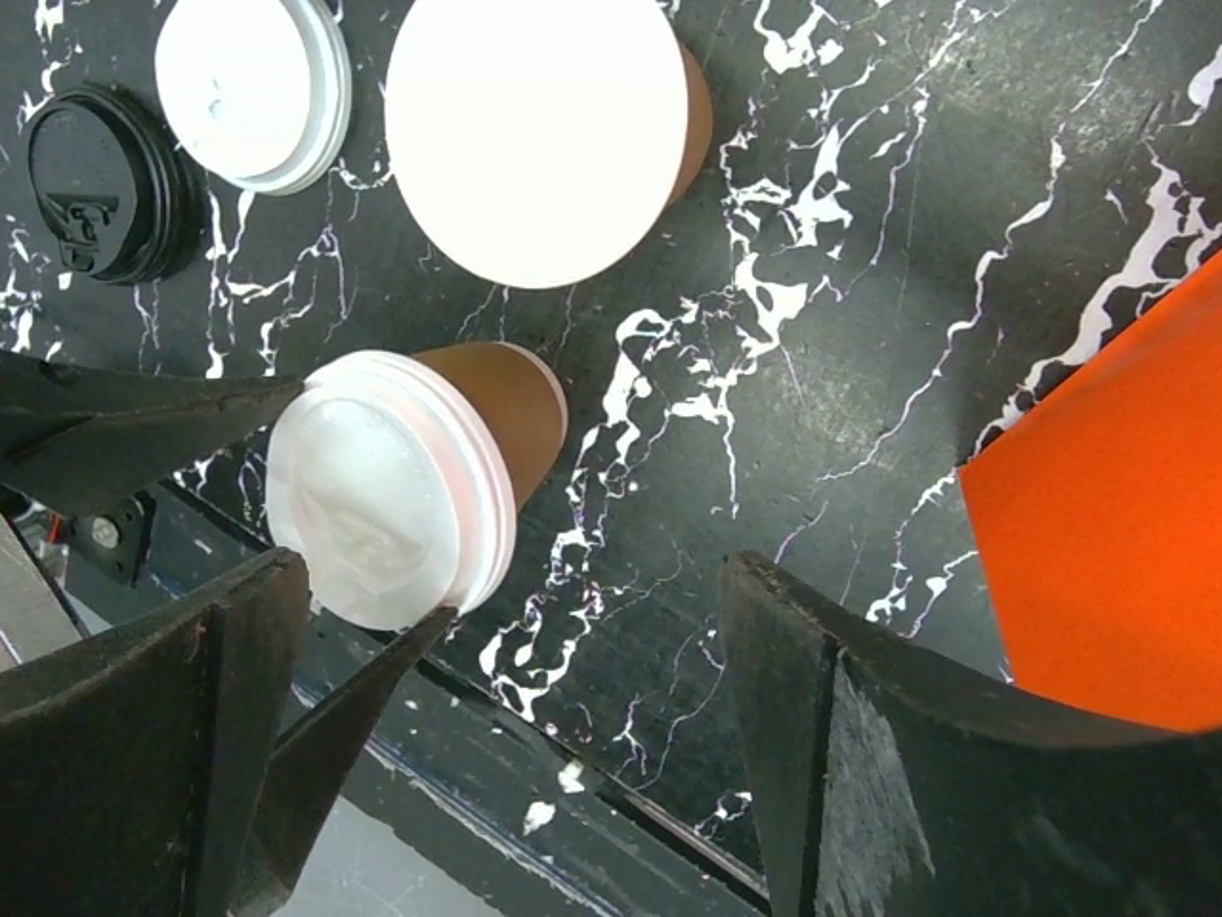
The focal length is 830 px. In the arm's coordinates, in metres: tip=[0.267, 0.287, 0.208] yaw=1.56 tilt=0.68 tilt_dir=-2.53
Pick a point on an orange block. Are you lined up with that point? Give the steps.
Orange block: pixel (1163, 495)
Where the gripper would land if lowered vertically: (737, 361)
Error right in the image: about 0.117 m
Error up in the image: about 0.000 m
Image right, in the arm's axes = (cos(yaw), sin(yaw)) = (cos(1.56), sin(1.56)) = (0.011, 1.000)
Image up, in the arm's axes = (-sin(yaw), cos(yaw)) = (-1.000, 0.011)
Move = error right * image right + error up * image up = 0.117 * (0.011, 1.000) + 0.000 * (-1.000, 0.011) = (0.001, 0.117) m
New position = tip + move = (0.267, 0.287) + (0.001, 0.117) = (0.268, 0.404) m
Distance to move = sqrt(0.001^2 + 0.117^2) = 0.117 m
Lined up (within 0.02 m)? 0.117 >= 0.02, so no
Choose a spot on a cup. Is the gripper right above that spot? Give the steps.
Cup: pixel (415, 444)
Where the gripper would land if lowered vertically: (737, 361)
Error right in the image: about -0.065 m
Error up in the image: about -0.007 m
Image right, in the arm's axes = (cos(yaw), sin(yaw)) = (cos(1.56), sin(1.56)) = (0.011, 1.000)
Image up, in the arm's axes = (-sin(yaw), cos(yaw)) = (-1.000, 0.011)
Move = error right * image right + error up * image up = -0.065 * (0.011, 1.000) + (-0.007) * (-1.000, 0.011) = (0.006, -0.065) m
New position = tip + move = (0.267, 0.287) + (0.006, -0.065) = (0.273, 0.222) m
Distance to move = sqrt(0.006^2 + (-0.065)^2) = 0.065 m
Lined up (within 0.02 m)? 0.065 >= 0.02, so no
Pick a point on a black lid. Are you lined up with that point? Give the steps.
Black lid: pixel (111, 180)
Where the gripper would land if lowered vertically: (737, 361)
Error right in the image: about -0.285 m
Error up in the image: about 0.066 m
Image right, in the arm's axes = (cos(yaw), sin(yaw)) = (cos(1.56), sin(1.56)) = (0.011, 1.000)
Image up, in the arm's axes = (-sin(yaw), cos(yaw)) = (-1.000, 0.011)
Move = error right * image right + error up * image up = -0.285 * (0.011, 1.000) + 0.066 * (-1.000, 0.011) = (-0.069, -0.284) m
New position = tip + move = (0.267, 0.287) + (-0.069, -0.284) = (0.198, 0.003) m
Distance to move = sqrt((-0.069)^2 + (-0.284)^2) = 0.292 m
Lined up (within 0.02 m)? 0.292 >= 0.02, so no
